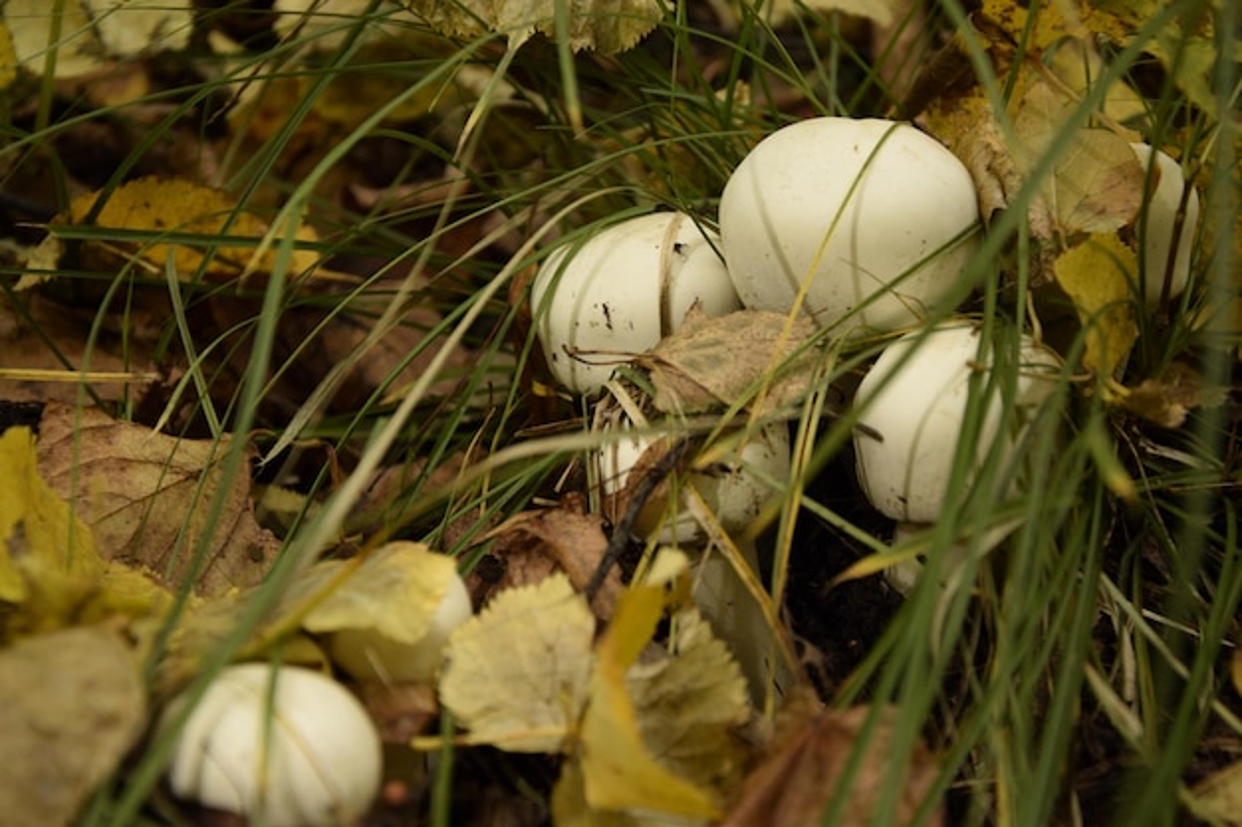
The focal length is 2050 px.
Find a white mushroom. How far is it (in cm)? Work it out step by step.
Location: (937, 417)
Opposite edges: (868, 498), (1024, 340)
Span in the image = √((1024 − 868)² + (498 − 340)²) = 222 px
Real span ≈ 4.8 cm
Depth = focal length × real span ÷ span in the image = 2050 × 4.8 ÷ 222 = 44.3 cm
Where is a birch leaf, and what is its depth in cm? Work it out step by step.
Location: (731, 361)
Opposite edges: (635, 363), (816, 352)
Span in the image = √((816 − 635)² + (363 − 352)²) = 181 px
Real span ≈ 4.1 cm
Depth = focal length × real span ÷ span in the image = 2050 × 4.1 ÷ 181 = 46.4 cm
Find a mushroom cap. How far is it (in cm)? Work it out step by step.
Location: (850, 223)
Opposite edges: (721, 221), (979, 223)
Span in the image = √((979 − 721)² + (223 − 221)²) = 258 px
Real span ≈ 5.9 cm
Depth = focal length × real span ÷ span in the image = 2050 × 5.9 ÷ 258 = 46.9 cm
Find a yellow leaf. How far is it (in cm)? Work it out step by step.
Location: (620, 720)
Opposite edges: (623, 593), (637, 808)
Span in the image = √((637 − 623)² + (808 − 593)²) = 215 px
Real span ≈ 4.1 cm
Depth = focal length × real span ÷ span in the image = 2050 × 4.1 ÷ 215 = 39.1 cm
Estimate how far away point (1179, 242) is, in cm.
48.5
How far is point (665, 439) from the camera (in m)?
0.464
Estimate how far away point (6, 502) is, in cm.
43.2
